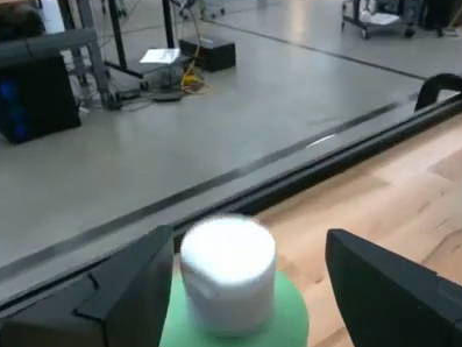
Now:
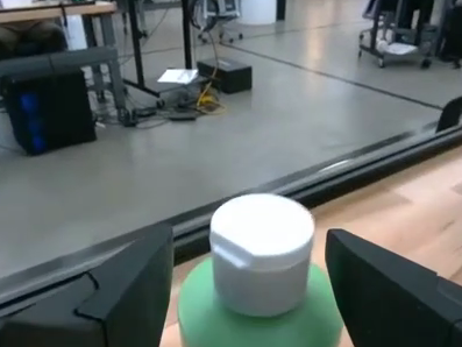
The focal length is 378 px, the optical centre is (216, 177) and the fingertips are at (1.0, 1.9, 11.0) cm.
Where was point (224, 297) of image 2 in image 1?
[196, 321]
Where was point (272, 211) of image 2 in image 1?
[239, 235]
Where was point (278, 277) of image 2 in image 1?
[244, 302]
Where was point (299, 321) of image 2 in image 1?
[266, 338]
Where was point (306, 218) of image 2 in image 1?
[268, 237]
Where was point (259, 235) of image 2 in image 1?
[228, 260]
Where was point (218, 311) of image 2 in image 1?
[192, 334]
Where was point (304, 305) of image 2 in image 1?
[272, 320]
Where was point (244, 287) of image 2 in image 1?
[214, 312]
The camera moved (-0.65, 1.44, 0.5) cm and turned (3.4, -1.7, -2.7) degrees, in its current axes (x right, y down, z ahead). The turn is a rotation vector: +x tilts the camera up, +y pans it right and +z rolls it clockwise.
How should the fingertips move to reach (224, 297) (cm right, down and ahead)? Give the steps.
In image 1: (196, 321)
Lens distortion: small
Without the rotation = (196, 321) rotated by (-3.4, 1.7, 2.7) degrees = (199, 346)
Parallax in y = 346 - 297 = 49 px
Pixels from centre = 346 - 177 = 169 px
Depth = (focal length × move down - pixels from centre × move ahead) / parallax = (378 × 1.44 - 169 × 0.5) / 49 = (544.32 - 84.5) / 49 = 459.82 / 49 = 9.4 cm
Right of the camera = (x - centre x) × depth / focal length = (224 - 216) × 9.4 / 378 = 0.2 cm
Down from the camera = (y - centre y) × depth / focal length = (297 - 177) × 9.4 / 378 = 3.0 cm
From the fingertips = (right, down, depth) - fingertips = (0.2, 3.0, 9.4) - (1.0, 1.9, 11.0) = (-0.8, 1.1, -1.6) cm
If I closed now, would that point be between the fingertips? yes
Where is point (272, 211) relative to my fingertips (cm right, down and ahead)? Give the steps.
In image 1: (239, 235)
Lens distortion: small
Without the rotation = (239, 235) rotated by (-3.4, 1.7, 2.7) degrees = (247, 260)
Parallax in y = 260 - 211 = 49 px
Pixels from centre = 260 - 177 = 83 px
Depth = (focal length × move down - pixels from centre × move ahead) / parallax = (378 × 1.44 - 83 × 0.5) / 49 = (544.32 - 41.5) / 49 = 502.82 / 49 = 10.3 cm
Right of the camera = (x - centre x) × depth / focal length = (272 - 216) × 10.3 / 378 = 1.5 cm
Down from the camera = (y - centre y) × depth / focal length = (211 - 177) × 10.3 / 378 = 0.9 cm
From the fingertips = (right, down, depth) - fingertips = (1.5, 0.9, 10.3) - (1.0, 1.9, 11.0) = (0.5, -1.0, -0.7) cm
If I closed now, would that point be between the fingertips? maybe
